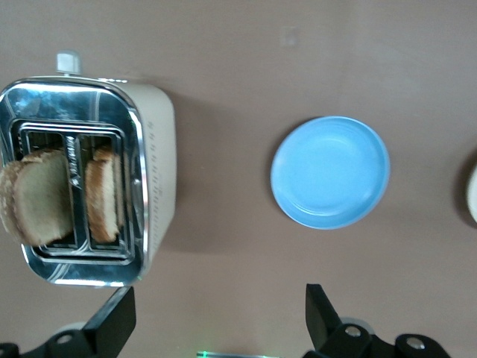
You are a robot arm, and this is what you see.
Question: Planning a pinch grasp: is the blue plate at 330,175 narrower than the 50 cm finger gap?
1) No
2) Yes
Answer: 2

